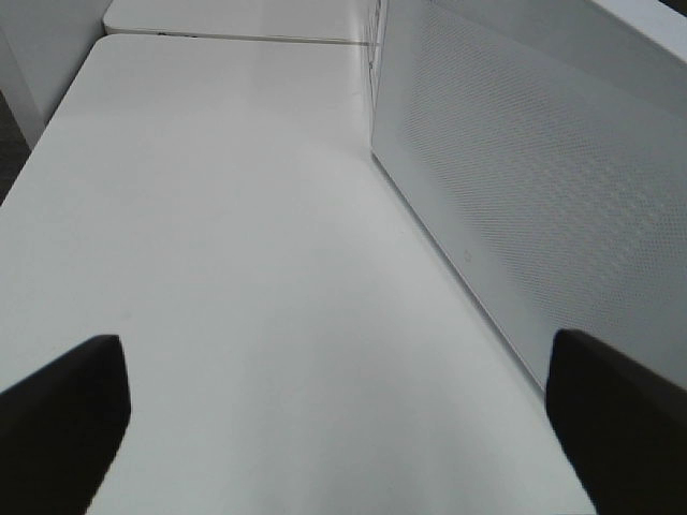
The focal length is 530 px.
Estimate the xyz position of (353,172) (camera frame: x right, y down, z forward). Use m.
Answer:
(0.012, -0.062, 0.530)

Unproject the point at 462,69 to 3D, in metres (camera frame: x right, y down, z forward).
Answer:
(0.083, -0.113, 0.365)

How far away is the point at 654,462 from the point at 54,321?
0.411m

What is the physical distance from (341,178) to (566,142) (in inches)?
10.17

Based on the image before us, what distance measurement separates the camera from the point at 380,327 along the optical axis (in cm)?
41.2

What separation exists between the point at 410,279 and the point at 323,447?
15.7 centimetres

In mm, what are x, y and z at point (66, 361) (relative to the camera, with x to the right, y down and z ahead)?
(-52, 24, 101)

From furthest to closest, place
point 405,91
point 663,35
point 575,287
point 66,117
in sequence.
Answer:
point 66,117 > point 405,91 > point 575,287 > point 663,35

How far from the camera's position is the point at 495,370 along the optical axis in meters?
0.393

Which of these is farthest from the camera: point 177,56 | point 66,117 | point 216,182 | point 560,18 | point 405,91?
point 177,56

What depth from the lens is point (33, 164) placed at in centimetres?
51.4

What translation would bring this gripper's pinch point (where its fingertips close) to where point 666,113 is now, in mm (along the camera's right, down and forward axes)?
(144, -85, 116)

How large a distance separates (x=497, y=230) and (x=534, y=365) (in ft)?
0.333

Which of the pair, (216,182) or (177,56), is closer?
(216,182)

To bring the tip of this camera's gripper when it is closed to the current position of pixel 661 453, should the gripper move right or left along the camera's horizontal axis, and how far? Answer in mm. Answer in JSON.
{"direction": "right", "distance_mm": 51}

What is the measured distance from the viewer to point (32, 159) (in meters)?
0.519

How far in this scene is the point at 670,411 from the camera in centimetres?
8.4

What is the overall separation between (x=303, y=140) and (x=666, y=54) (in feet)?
1.244

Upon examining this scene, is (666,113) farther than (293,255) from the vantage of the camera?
No

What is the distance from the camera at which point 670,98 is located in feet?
0.762

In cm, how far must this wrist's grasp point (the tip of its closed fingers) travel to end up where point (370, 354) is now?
28.2

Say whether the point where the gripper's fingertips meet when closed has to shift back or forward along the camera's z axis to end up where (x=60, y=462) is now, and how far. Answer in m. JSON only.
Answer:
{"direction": "back", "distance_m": 0.027}

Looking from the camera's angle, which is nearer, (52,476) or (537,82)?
(52,476)

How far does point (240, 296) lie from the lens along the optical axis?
424 millimetres

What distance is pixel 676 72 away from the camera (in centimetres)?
22.5

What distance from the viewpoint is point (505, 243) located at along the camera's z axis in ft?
1.238
